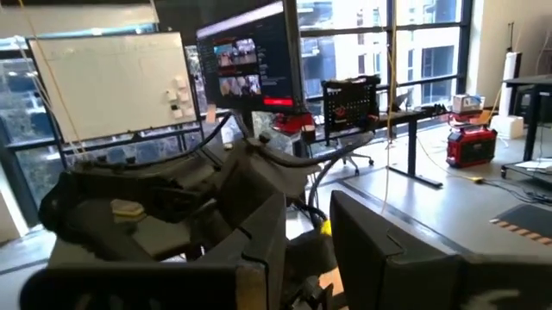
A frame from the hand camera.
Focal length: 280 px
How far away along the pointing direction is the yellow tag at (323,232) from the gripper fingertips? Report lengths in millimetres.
120 millimetres.

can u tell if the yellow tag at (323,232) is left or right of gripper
Right.

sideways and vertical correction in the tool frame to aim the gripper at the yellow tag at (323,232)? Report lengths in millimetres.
Right 27 millimetres, then down 101 millimetres.

